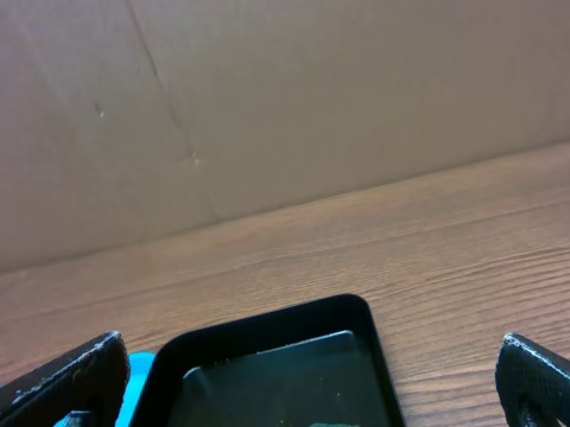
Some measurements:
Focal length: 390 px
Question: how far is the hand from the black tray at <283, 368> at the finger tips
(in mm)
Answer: 258

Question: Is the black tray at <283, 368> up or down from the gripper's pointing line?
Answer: down

